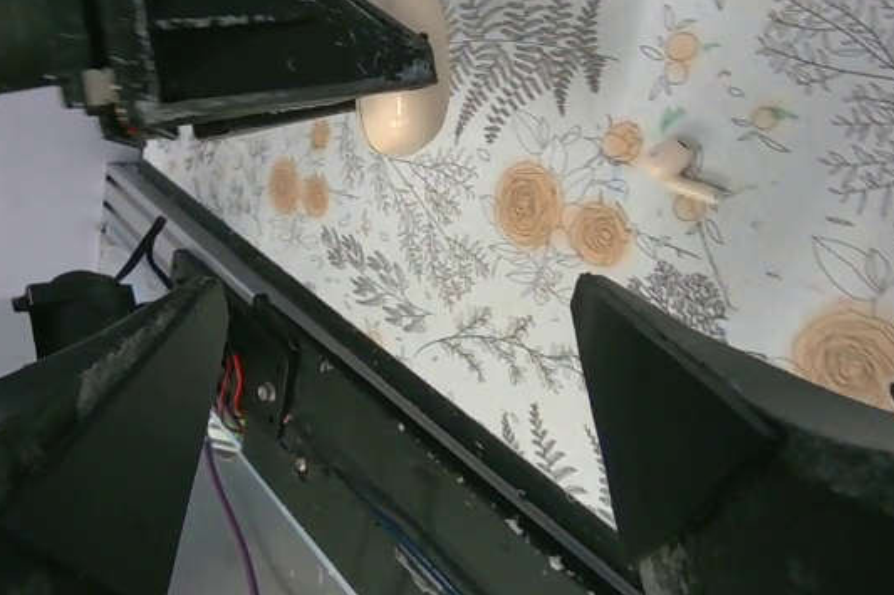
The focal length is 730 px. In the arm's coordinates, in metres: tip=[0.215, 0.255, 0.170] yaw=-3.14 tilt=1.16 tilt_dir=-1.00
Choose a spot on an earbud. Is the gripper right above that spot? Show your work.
Earbud: pixel (670, 156)
Going straight down, the gripper lands at: (768, 254)
Error right in the picture ≈ -0.032 m
Error up in the picture ≈ 0.035 m
Picture right, in the arm's axes = (cos(yaw), sin(yaw)) = (cos(-3.14), sin(-3.14)) = (-1.000, -0.002)
Picture up, in the arm's axes = (-sin(yaw), cos(yaw)) = (0.002, -1.000)
Move = error right × picture right + error up × picture up = -0.032 × (-1.000, -0.002) + 0.035 × (0.002, -1.000) = (0.032, -0.035) m
Goal = tip + move = (0.215, 0.255) + (0.032, -0.035) = (0.247, 0.220) m
Length of the move = √(0.032² + (-0.035)²) = 0.047 m
Lined up (within 0.02 m)? 0.047 ≥ 0.02, so no
